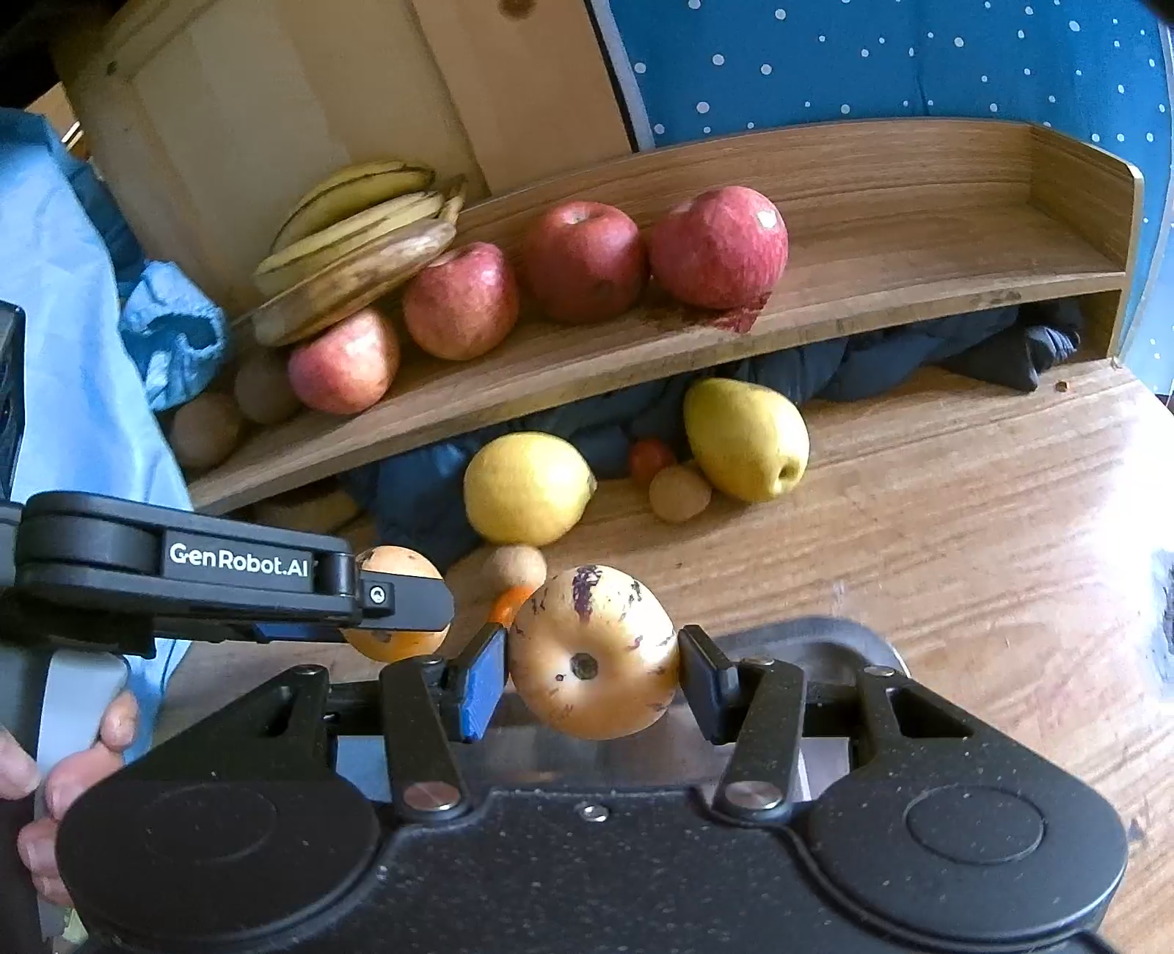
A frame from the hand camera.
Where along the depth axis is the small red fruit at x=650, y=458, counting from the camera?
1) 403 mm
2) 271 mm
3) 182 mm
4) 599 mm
2

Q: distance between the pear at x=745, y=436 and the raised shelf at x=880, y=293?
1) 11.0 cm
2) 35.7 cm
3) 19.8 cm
1

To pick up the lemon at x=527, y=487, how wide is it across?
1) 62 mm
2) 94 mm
1

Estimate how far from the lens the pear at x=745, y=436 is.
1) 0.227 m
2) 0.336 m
1

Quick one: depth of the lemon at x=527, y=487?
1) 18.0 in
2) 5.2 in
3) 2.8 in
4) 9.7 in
4

